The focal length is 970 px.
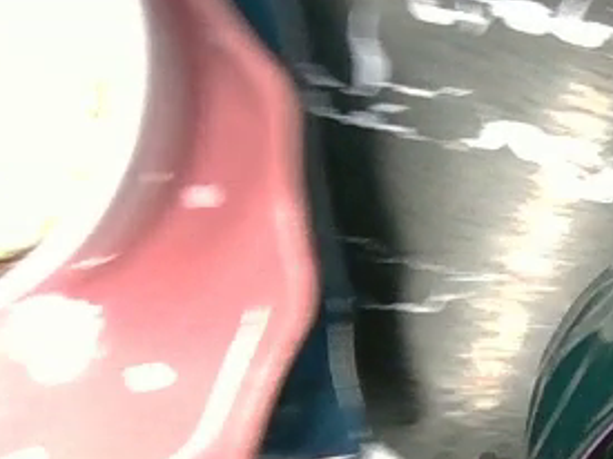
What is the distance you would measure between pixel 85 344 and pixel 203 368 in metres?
0.034

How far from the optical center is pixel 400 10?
28.4cm

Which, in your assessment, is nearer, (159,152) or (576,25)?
(159,152)

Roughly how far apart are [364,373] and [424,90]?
3.30 inches

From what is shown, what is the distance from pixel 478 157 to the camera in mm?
275

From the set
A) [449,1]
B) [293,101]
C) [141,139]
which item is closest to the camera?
[141,139]

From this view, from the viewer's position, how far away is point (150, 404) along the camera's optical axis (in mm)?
270

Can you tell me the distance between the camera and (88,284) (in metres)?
0.276

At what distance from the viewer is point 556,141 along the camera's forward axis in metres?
0.266

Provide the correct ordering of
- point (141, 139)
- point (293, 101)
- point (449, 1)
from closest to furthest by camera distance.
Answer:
1. point (141, 139)
2. point (293, 101)
3. point (449, 1)

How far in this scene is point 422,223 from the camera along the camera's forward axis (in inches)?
11.10

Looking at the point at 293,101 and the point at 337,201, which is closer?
the point at 293,101

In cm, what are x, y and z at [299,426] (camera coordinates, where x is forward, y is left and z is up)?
(26.2, 0.2, -5.2)

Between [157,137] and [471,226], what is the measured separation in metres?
0.089

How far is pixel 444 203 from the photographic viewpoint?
0.279 meters

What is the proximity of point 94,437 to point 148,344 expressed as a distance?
30mm

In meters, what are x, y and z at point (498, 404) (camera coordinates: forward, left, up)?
(0.273, -0.054, -0.050)

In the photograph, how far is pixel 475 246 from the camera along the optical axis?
0.275 m

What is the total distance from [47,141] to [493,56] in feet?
0.379

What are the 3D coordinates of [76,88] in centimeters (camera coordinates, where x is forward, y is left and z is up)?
(25.2, 5.1, 3.2)

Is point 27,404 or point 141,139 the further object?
point 27,404

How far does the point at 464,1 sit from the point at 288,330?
4.16 inches

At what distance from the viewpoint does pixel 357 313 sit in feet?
0.952
